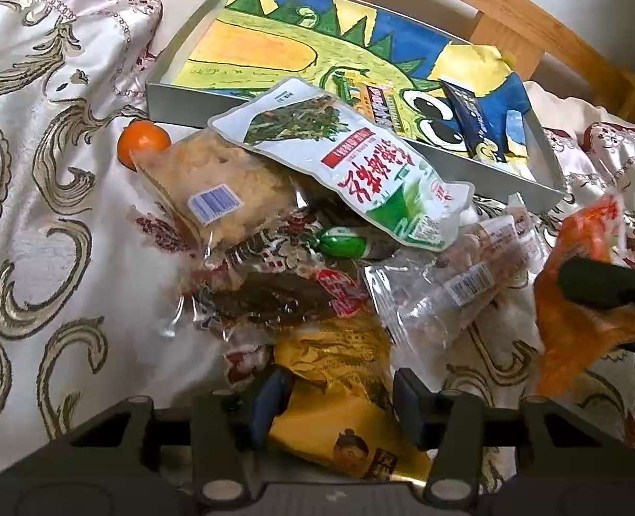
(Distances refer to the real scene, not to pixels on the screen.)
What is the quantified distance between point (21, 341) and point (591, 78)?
728 millimetres

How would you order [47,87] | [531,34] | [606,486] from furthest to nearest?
[531,34] → [47,87] → [606,486]

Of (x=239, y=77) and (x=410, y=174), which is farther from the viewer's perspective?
(x=239, y=77)

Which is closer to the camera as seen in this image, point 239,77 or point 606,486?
point 606,486

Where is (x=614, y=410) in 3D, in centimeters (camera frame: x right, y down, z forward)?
(15.7, 7.9, 14.9)

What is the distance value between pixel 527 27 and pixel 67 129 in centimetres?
55.1

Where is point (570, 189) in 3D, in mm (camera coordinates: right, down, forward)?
(275, -80, 356)

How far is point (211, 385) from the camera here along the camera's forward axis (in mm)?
142

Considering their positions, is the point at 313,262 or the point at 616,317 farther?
the point at 313,262

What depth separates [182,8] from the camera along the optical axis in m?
0.31

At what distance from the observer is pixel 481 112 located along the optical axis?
367 mm

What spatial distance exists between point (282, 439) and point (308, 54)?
13.74 inches

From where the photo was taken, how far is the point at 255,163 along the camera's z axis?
0.648 ft

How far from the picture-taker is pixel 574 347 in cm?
12.2

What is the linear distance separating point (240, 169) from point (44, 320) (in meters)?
0.12

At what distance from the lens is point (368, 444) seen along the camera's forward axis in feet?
0.40

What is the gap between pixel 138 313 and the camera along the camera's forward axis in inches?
5.81

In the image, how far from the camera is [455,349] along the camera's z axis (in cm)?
18.8

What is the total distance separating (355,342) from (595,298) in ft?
0.33

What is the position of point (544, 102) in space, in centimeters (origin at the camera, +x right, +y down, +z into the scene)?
(29.1, -20.9, 41.5)

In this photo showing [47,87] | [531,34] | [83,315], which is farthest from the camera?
[531,34]

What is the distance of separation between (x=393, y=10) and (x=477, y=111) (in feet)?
0.63

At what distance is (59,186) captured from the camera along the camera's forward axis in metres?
0.18
